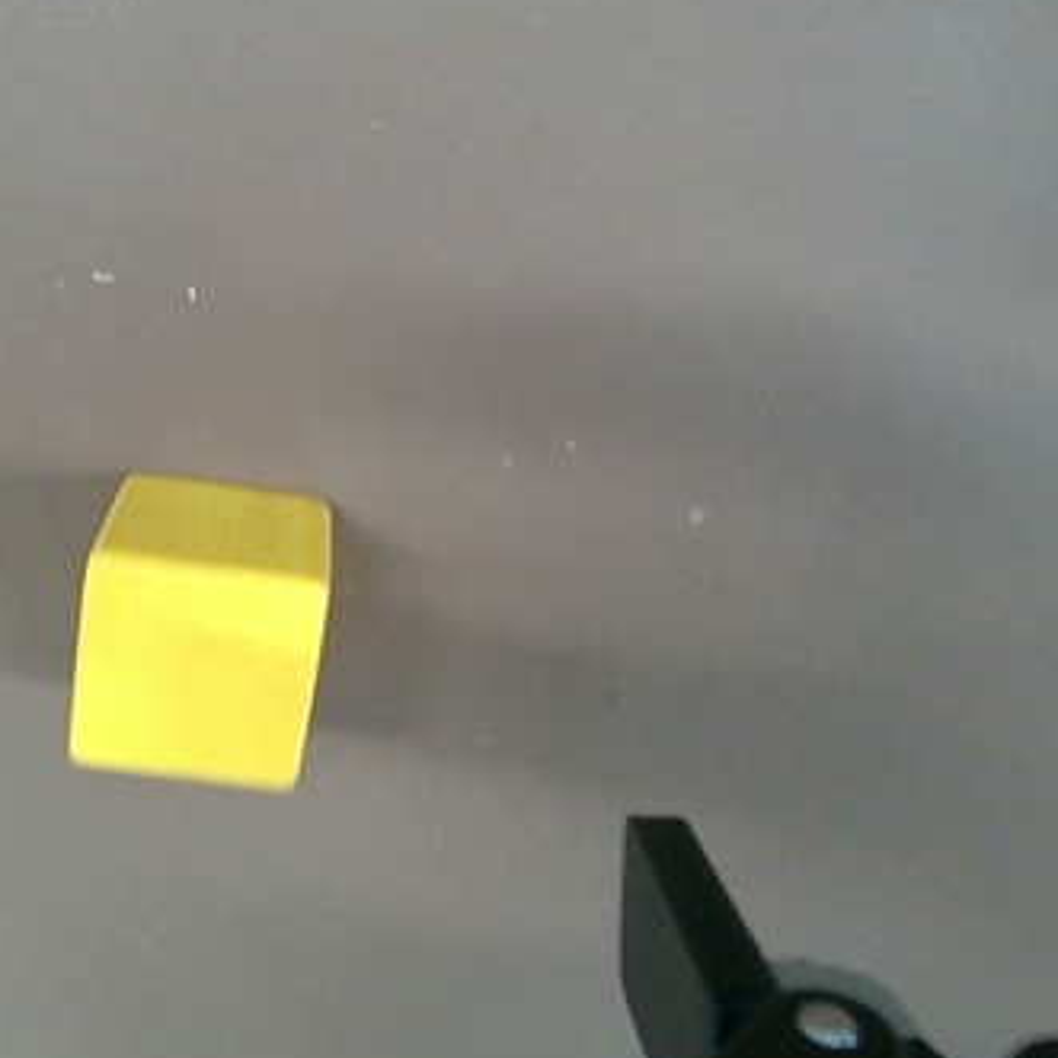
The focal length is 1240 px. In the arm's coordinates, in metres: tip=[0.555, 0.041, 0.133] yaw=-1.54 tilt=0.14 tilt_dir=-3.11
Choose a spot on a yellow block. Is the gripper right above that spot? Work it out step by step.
Yellow block: at (206, 583)
Spot straight below the gripper: (295, 572)
Error right in the image ≈ -0.017 m
Error up in the image ≈ 0.000 m
Image right, in the arm's axes = (cos(yaw), sin(yaw)) = (cos(-1.54), sin(-1.54)) = (0.031, -1.000)
Image up, in the arm's axes = (-sin(yaw), cos(yaw)) = (1.000, 0.031)
Move = error right × image right + error up × image up = -0.017 × (0.031, -1.000) + 0.000 × (1.000, 0.031) = (-0.001, 0.017) m
Target = tip + move = (0.555, 0.041) + (-0.001, 0.017) = (0.554, 0.058) m
Length of the move = √((-0.001)² + 0.017²) = 0.017 m
Lined up (within 0.02 m)? 0.017 < 0.02, so yes
